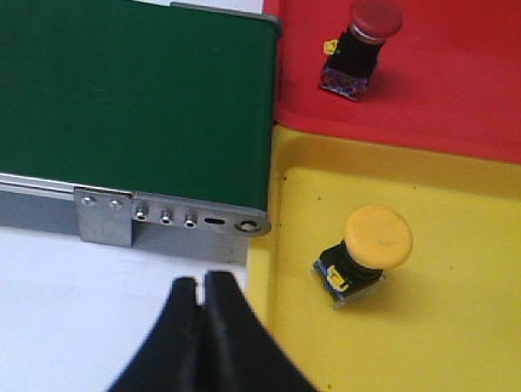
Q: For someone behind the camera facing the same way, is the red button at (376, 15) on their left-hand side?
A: no
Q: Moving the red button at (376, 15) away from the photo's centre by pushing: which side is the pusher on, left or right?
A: left
